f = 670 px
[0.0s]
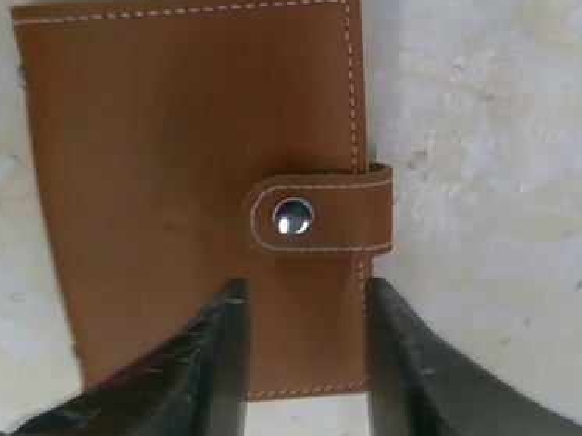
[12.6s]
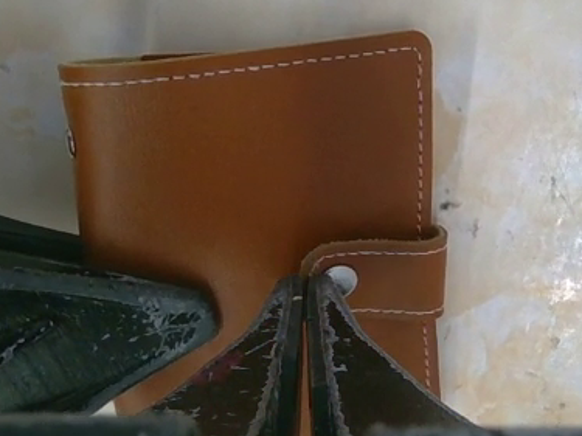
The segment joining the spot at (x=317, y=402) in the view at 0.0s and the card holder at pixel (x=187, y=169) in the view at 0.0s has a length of 3.3 inches.
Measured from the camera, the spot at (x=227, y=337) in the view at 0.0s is 4.9 inches away.
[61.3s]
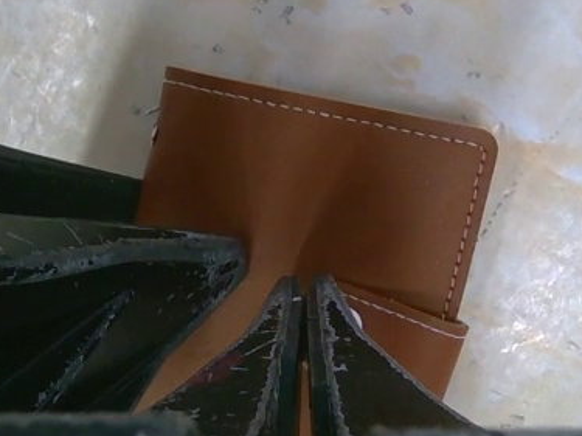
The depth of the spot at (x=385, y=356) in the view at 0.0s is 5.1 inches.
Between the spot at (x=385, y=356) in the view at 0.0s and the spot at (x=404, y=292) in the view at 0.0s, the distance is 2.4 inches.
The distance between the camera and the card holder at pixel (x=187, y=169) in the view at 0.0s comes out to 6.3 inches.
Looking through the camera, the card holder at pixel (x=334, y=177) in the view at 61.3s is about 6.0 inches away.
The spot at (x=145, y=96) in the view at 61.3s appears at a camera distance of 6.7 inches.
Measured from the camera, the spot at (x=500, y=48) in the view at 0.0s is 6.6 inches away.
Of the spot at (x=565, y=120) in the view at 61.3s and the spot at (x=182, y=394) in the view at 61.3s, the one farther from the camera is the spot at (x=565, y=120) in the view at 61.3s.
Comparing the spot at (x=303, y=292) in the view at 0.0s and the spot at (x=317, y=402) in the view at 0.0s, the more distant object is the spot at (x=317, y=402) in the view at 0.0s.
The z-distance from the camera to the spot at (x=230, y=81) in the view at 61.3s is 6.1 inches.
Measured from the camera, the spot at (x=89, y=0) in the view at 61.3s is 6.6 inches away.
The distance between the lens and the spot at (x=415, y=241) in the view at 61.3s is 6.0 inches.
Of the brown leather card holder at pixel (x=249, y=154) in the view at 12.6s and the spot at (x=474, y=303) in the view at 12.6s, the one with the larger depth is the spot at (x=474, y=303) in the view at 12.6s.
